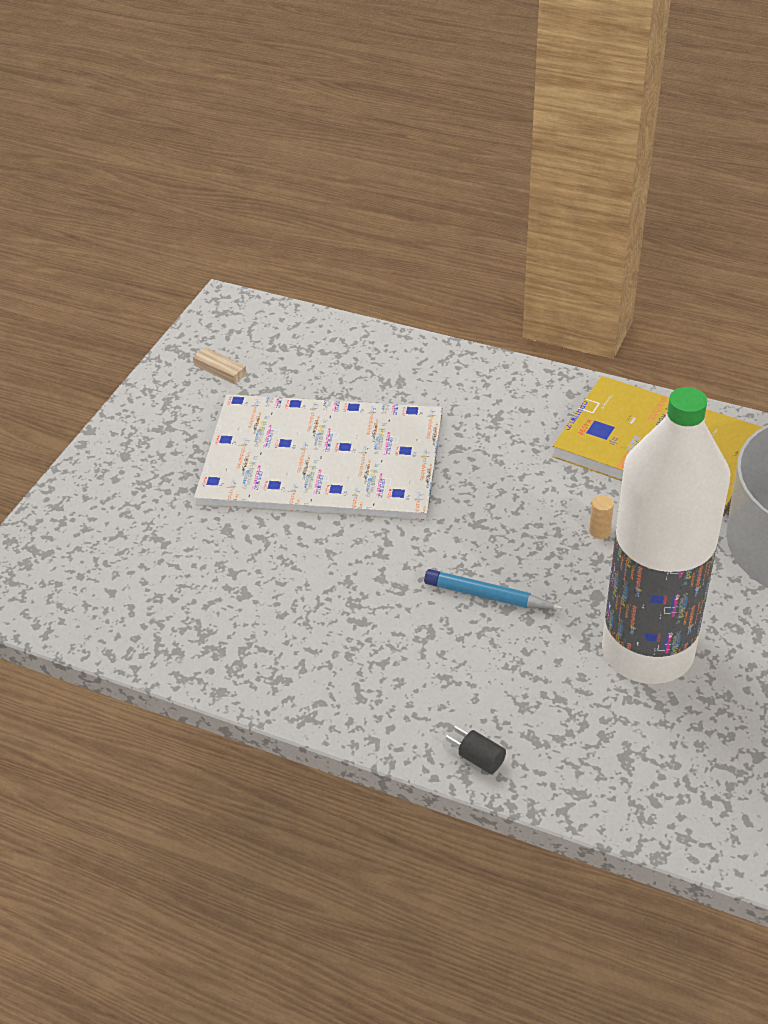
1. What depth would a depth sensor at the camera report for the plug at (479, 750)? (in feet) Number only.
4.1
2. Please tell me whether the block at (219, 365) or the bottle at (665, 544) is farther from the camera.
block
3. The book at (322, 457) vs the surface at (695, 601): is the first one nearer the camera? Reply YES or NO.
NO
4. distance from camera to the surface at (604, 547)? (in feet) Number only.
4.7
